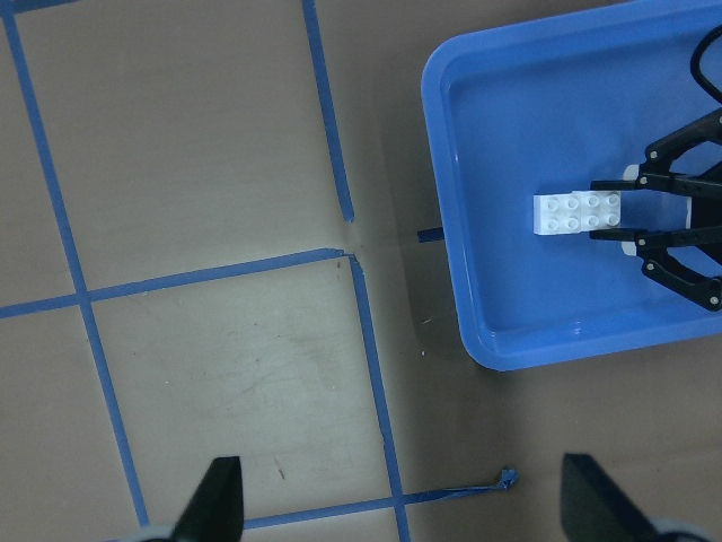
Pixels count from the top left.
Input: For this image, is the tray at <446, 203> less than 800 mm away from the camera? (Y/N)
If something is missing from the image, reply missing.
Output: Y
